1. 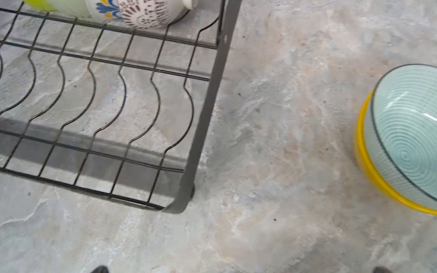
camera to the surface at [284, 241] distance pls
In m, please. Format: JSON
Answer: {"value_m": 0.253}
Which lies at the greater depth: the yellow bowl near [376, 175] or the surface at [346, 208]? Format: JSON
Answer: {"value": "surface at [346, 208]"}
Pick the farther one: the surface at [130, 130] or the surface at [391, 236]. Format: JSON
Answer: {"value": "surface at [130, 130]"}
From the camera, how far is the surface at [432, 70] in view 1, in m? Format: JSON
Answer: {"value_m": 0.215}
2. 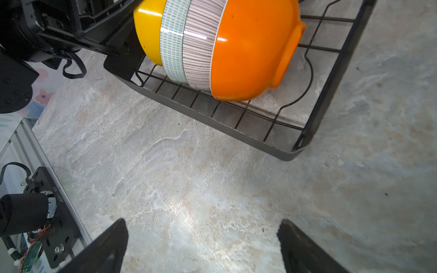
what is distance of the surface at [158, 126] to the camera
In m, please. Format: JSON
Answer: {"value_m": 0.266}
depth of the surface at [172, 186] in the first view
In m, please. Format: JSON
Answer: {"value_m": 0.278}
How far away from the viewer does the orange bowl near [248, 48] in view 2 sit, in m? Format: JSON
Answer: {"value_m": 0.138}
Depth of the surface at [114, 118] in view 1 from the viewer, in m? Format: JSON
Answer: {"value_m": 0.286}
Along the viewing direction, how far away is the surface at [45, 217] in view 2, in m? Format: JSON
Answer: {"value_m": 0.268}
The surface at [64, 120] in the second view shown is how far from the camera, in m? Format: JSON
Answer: {"value_m": 0.355}
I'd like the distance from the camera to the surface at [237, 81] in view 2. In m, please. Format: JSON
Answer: {"value_m": 0.154}
